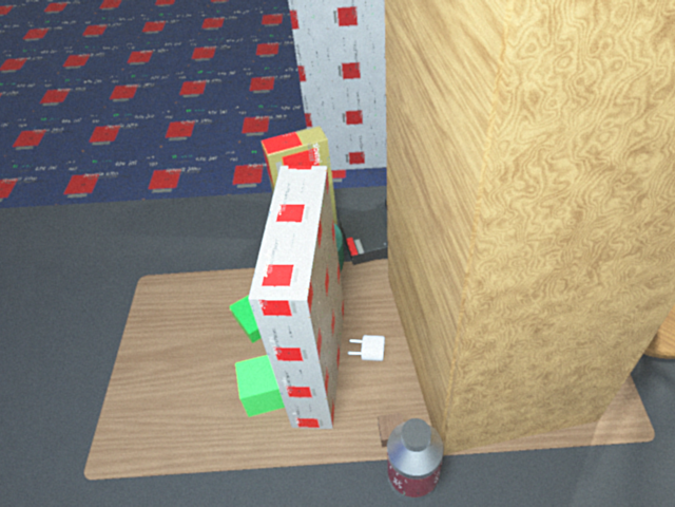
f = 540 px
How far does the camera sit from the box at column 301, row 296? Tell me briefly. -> I'd estimate 18.8 inches.
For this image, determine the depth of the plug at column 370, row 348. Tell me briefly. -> Its depth is about 28.6 inches.
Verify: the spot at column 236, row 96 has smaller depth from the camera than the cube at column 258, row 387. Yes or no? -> no
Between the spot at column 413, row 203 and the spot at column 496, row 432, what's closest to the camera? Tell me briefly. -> the spot at column 413, row 203
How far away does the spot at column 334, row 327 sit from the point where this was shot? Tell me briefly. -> 26.9 inches or so.
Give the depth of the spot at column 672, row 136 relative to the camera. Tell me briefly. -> 12.6 inches.
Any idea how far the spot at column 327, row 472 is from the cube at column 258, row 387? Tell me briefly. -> They're about 5.1 inches apart.
